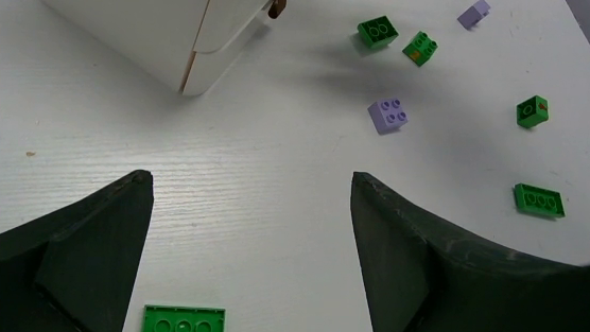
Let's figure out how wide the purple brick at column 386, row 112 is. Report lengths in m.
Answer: 0.033 metres
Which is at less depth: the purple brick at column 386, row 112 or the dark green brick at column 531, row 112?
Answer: The purple brick
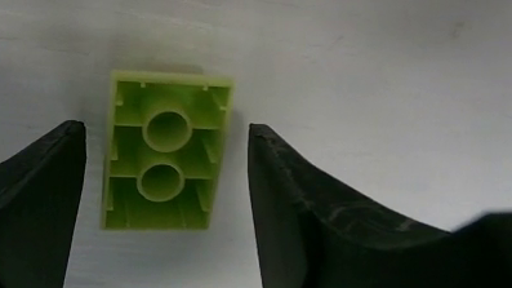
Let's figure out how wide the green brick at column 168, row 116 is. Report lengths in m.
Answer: 0.031 metres
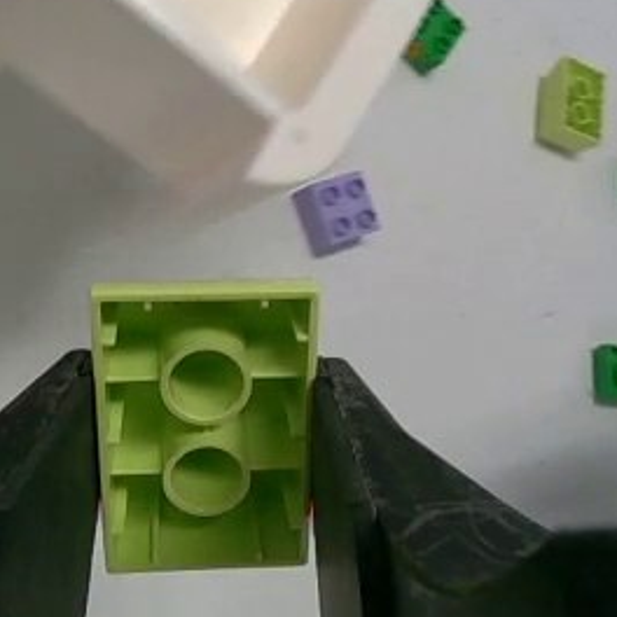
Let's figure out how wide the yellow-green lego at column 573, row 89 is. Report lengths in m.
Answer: 0.040 metres
